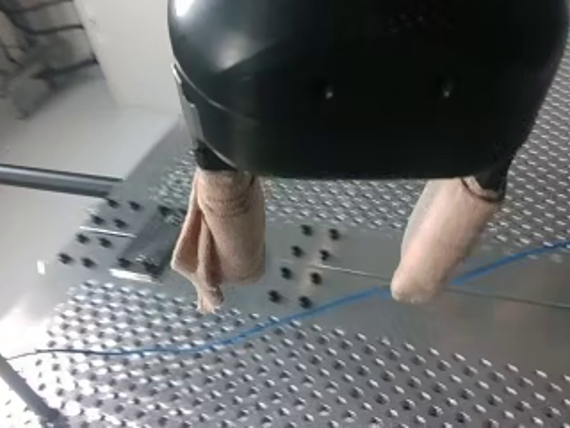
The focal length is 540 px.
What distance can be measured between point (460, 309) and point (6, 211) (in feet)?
5.843

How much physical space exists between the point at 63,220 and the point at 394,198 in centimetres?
148.3

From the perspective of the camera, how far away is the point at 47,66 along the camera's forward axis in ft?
7.601

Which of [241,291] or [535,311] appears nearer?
[535,311]

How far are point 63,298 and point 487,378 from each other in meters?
0.400

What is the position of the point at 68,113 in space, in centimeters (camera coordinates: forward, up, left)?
(221.0, 39.9, 85.8)

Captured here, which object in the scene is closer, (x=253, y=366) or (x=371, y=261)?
(x=253, y=366)

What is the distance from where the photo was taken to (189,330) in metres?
0.489

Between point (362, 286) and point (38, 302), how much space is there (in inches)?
12.60

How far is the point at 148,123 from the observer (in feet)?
6.786

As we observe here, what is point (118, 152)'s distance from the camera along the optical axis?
1.951 metres

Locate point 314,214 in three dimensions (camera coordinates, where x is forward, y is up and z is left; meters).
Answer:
(0.576, -0.001, -0.031)

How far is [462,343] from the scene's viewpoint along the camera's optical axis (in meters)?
0.432

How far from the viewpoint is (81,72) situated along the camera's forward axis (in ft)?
8.092

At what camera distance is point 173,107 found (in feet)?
6.839

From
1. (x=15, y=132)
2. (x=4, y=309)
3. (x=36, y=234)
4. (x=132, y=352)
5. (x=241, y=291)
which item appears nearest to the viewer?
(x=132, y=352)

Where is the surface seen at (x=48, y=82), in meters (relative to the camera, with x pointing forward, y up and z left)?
(2.374, 0.556, 1.002)

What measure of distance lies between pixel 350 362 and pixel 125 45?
1.760m

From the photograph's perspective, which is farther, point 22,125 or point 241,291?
point 22,125

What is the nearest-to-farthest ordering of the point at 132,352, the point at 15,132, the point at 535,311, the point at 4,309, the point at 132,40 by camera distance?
the point at 535,311 → the point at 132,352 → the point at 4,309 → the point at 132,40 → the point at 15,132

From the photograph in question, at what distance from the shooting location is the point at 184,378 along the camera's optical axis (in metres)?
0.454

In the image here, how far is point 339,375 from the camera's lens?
16.90 inches

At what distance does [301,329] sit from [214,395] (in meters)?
0.091
